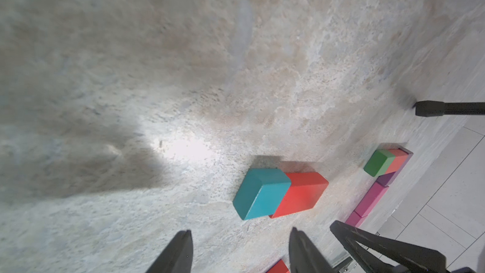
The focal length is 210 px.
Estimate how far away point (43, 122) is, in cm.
6.4
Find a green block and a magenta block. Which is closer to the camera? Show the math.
Green block: pixel (380, 161), depth ≈ 25.0 cm
Magenta block: pixel (376, 192), depth ≈ 32.7 cm
Comparison: 25.0 < 32.7
Closer to the camera: green block
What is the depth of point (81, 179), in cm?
7.9
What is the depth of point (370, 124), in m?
0.20
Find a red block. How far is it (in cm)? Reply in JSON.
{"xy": [308, 183], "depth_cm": 16.1}
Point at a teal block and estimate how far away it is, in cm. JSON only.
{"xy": [265, 184], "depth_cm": 12.5}
